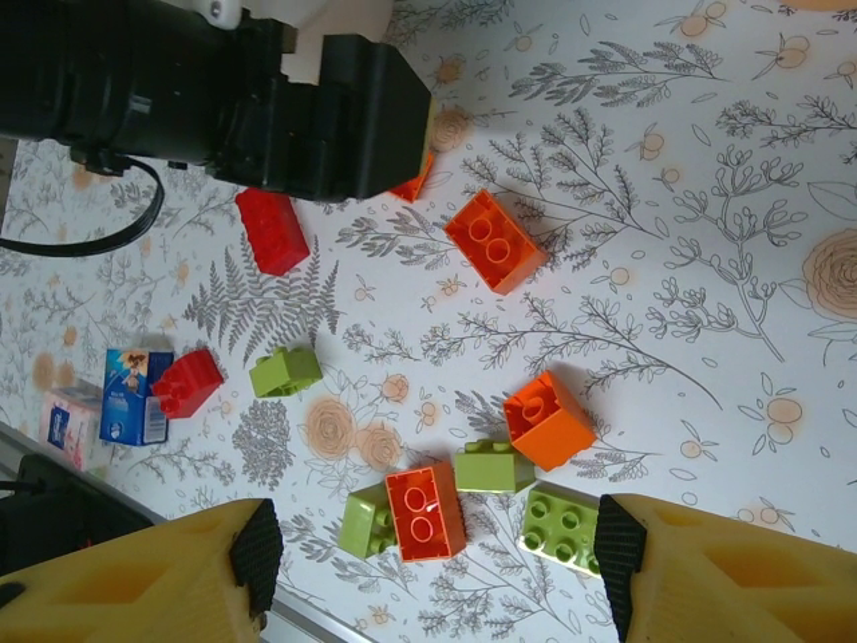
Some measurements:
Tell me whether the orange lego at (423, 496) needs to go down or up in the image to reach the orange plastic brick at (496, 244).
up
Given a 3 inches finger opening, is the orange plastic brick at (496, 244) narrow enough?
Yes.
Is the width of the orange lego at (423, 496) smaller than 0.89 inches?
No.
